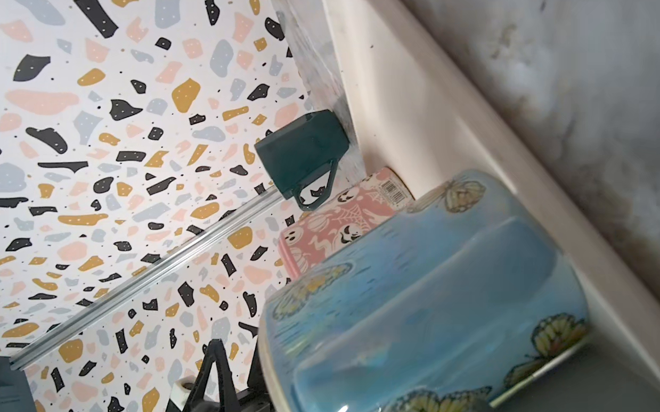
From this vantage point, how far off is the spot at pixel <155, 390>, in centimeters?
86.2 centimeters
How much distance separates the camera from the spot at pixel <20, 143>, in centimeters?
52.5 centimeters
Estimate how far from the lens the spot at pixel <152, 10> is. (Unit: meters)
0.472 meters
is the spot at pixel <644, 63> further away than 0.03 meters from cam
yes
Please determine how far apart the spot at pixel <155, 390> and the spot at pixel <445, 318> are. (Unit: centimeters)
95.2 centimeters
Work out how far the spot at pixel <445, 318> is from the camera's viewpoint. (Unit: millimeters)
116 millimeters
